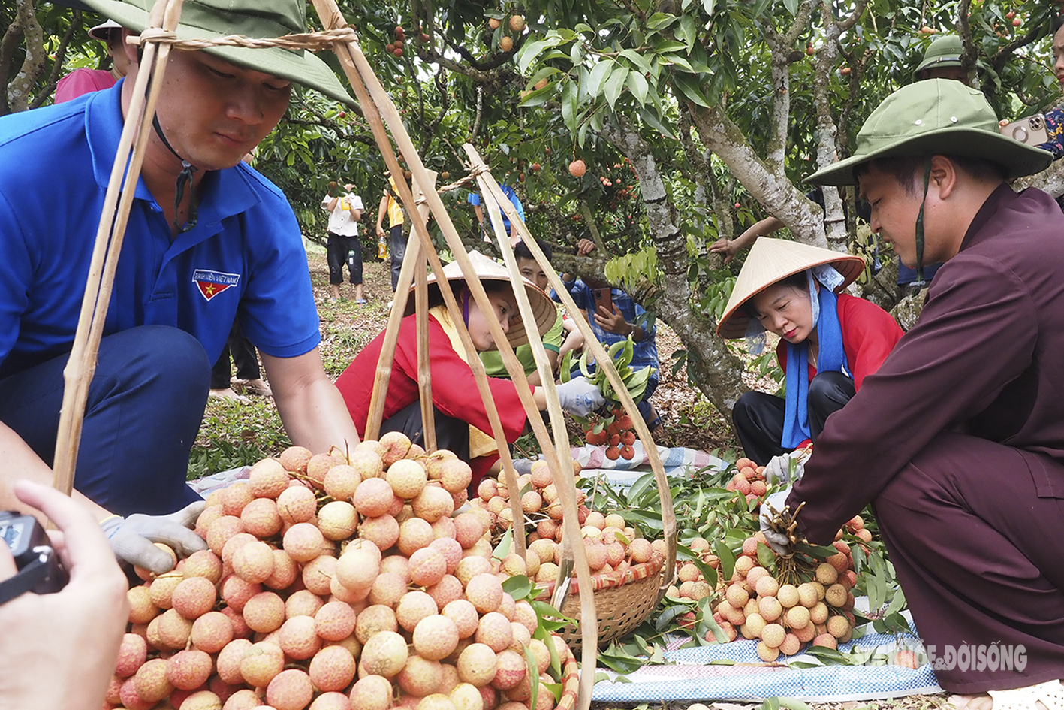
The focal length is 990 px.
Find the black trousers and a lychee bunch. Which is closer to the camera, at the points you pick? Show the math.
Black trousers: pixel (772, 412), depth: about 246.9 cm
Lychee bunch: pixel (788, 599), depth: about 174.4 cm
Compare the depths: 174.4 < 246.9
Closer to the camera: lychee bunch
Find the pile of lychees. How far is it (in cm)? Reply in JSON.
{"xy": [548, 527], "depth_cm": 175.7}
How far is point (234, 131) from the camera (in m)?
1.433
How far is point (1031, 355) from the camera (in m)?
1.562
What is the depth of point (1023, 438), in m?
1.597
